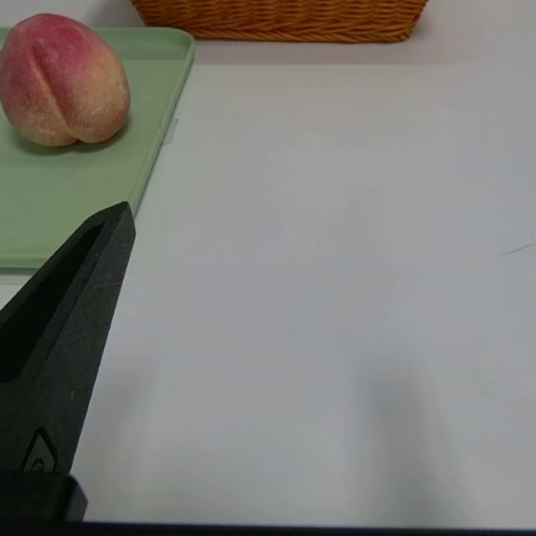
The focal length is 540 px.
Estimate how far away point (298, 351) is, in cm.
22.4
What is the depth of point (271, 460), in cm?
18.9
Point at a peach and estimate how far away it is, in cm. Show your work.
Position in the image: (60, 81)
Endpoints: (55, 14), (69, 145)
Size in pixels = sqrt((69 - 55)^2 + (145 - 14)^2) = 132 px
Physical size: about 7.2 cm
Distance = focal length * physical size / size in pixels = 540 * 7.2 / 132 = 29.5 cm
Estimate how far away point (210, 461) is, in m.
0.189
